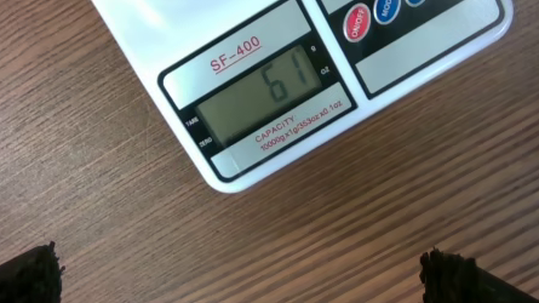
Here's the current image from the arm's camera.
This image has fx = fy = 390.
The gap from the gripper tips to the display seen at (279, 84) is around 89 mm.
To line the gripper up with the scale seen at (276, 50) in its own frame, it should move 11 mm right and 31 mm up.
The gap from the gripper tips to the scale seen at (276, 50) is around 96 mm.
